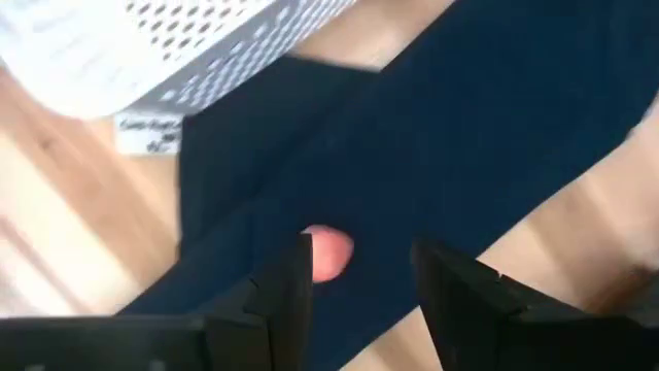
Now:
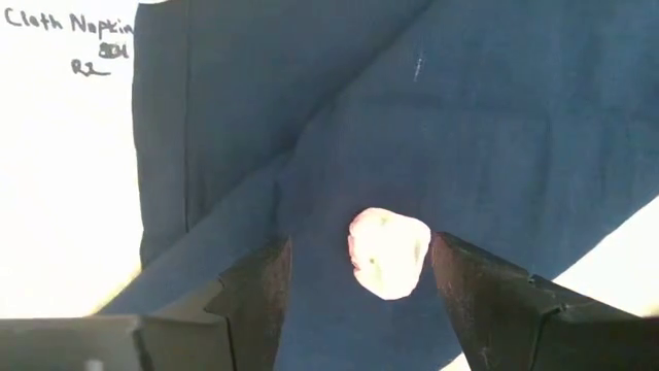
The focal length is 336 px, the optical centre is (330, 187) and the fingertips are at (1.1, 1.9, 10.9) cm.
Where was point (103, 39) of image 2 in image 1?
[165, 132]
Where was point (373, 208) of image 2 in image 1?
[315, 224]
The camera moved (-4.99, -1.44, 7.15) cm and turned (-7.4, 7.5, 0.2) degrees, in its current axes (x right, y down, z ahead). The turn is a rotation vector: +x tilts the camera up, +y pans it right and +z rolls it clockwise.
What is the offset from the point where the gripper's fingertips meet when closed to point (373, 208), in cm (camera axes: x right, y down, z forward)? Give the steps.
Match in image 1: (315, 224)
Lens distortion: small
Corrected for the turn = (315, 224) rotated by (7.4, -7.5, -0.2) degrees = (271, 181)
Parallax in x = 271 - 373 = -102 px
Pixels from centre = 271 - 330 = -59 px
Depth = (focal length · move right - pixels from centre · move ahead) / parallax = (336 · (-4.99) - (-59) · 7.15) / (-102) = (-1676.64 - (-421.85)) / (-102) = -1254.79 / (-102) = 12.3 cm
Right of the camera = (x - centre x) · depth / focal length = (373 - 330) · 12.3 / 336 = 1.6 cm
Down from the camera = (y - centre y) · depth / focal length = (208 - 187) · 12.3 / 336 = 0.8 cm
From the fingertips = (right, down, depth) - fingertips = (1.6, 0.8, 12.3) - (1.1, 1.9, 10.9) = (0.5, -1.1, 1.4) cm
Between the fingers? no
